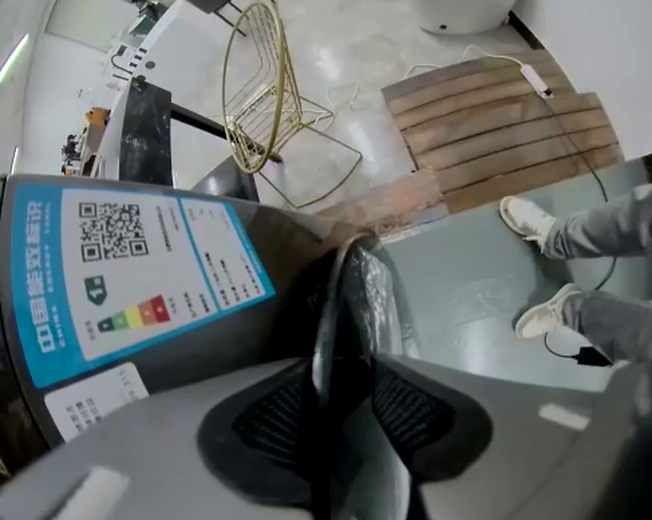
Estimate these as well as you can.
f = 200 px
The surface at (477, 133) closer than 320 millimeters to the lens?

no

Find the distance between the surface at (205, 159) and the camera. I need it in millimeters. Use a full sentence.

Along the camera's viewing axis, the surface at (205, 159) is 1358 millimeters out.

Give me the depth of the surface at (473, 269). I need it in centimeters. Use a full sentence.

Measured from the camera, the surface at (473, 269) is 52.9 centimeters away.

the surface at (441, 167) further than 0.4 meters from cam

yes

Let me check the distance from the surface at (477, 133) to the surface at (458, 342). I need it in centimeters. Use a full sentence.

Measured in 3D, the distance from the surface at (477, 133) to the surface at (458, 342) is 75.4 centimeters.

